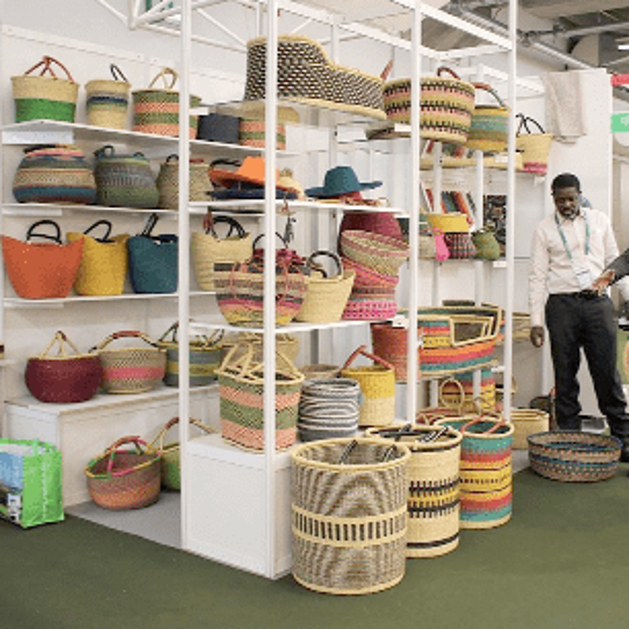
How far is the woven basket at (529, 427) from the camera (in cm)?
588.7
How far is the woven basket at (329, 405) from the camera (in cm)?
399.0
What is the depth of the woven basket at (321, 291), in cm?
397.9
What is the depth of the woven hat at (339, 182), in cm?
432.4
